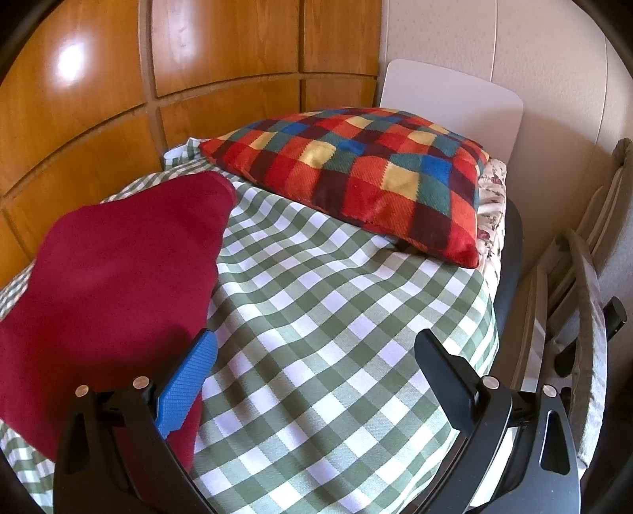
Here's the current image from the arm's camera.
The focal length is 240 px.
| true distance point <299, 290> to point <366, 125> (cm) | 28.9 |
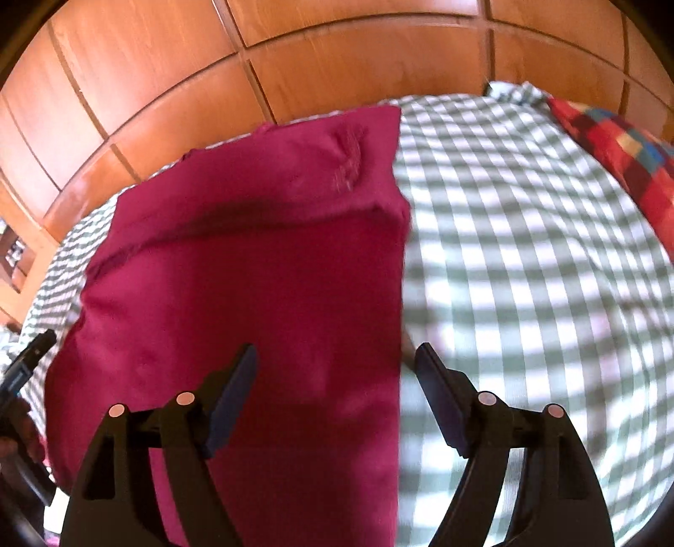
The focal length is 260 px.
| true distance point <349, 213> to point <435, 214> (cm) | 6.2 |
